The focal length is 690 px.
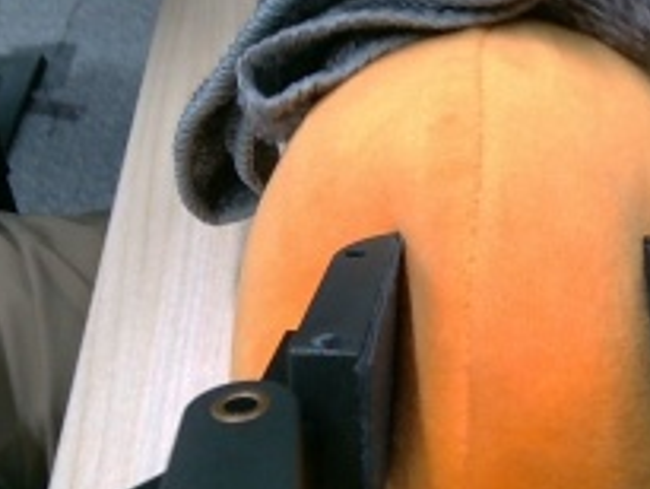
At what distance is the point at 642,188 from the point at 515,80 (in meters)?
0.025

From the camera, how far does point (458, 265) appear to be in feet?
0.288

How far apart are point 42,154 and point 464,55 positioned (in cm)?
129.4

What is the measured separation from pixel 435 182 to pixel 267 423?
0.138 feet

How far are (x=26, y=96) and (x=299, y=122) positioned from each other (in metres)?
1.362

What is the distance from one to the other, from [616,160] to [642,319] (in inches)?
0.96

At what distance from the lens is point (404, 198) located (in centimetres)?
9.7

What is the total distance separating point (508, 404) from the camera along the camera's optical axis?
0.082 metres

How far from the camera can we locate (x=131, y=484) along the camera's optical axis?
193 mm

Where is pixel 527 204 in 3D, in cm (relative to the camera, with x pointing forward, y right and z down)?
(8.9, 2.7, -0.5)

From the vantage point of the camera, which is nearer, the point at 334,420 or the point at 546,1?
the point at 334,420

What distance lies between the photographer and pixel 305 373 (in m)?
0.072

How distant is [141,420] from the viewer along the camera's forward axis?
205 millimetres

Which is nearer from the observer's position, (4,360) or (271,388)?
(271,388)

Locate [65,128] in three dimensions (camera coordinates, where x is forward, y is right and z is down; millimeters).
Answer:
(1339, -455, -208)

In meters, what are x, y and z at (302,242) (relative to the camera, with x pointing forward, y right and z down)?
(0.118, -0.003, 0.000)

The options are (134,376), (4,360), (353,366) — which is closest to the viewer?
(353,366)

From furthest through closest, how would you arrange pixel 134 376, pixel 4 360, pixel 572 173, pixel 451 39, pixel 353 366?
pixel 4 360, pixel 134 376, pixel 451 39, pixel 572 173, pixel 353 366

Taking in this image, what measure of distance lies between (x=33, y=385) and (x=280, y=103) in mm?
221

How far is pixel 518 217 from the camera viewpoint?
88 mm

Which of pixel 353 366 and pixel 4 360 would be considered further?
pixel 4 360

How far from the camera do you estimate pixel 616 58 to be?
0.127 m

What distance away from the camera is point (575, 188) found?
9.0 cm
